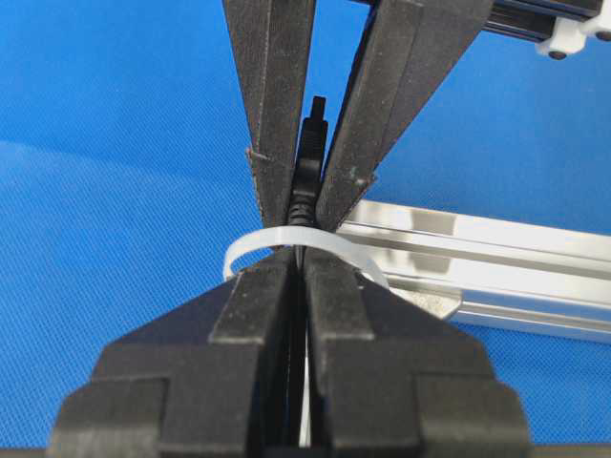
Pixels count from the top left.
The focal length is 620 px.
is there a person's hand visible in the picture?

no, none visible

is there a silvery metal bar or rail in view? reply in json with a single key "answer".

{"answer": "yes"}

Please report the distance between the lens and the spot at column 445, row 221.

20.6 cm

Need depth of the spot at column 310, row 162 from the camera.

15.2 cm

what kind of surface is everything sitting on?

it's a blue surface with a fine, fabric-like texture.

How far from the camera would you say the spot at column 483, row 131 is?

26.1 cm

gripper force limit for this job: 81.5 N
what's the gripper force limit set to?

81.5 N

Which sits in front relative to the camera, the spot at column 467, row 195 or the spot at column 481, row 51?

the spot at column 467, row 195

